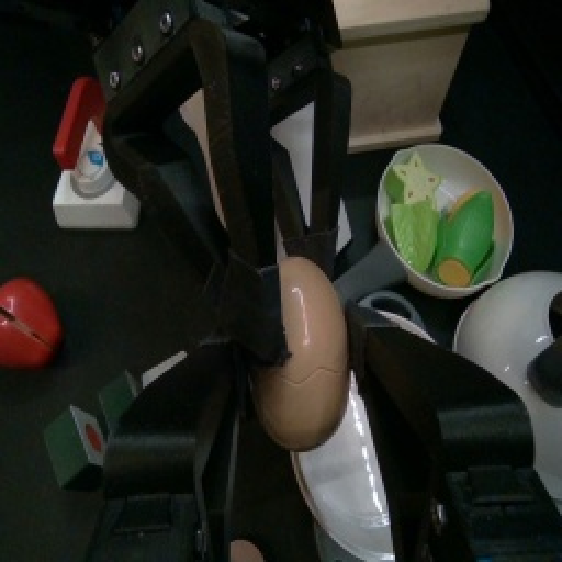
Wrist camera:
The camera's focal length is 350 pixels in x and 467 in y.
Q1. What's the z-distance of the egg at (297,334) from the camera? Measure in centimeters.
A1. 11.2 centimetres

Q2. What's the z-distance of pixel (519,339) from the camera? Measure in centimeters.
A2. 22.4 centimetres

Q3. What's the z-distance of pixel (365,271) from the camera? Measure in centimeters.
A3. 27.8 centimetres

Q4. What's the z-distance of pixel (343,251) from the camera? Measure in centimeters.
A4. 31.5 centimetres

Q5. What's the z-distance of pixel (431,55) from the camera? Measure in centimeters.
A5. 29.1 centimetres

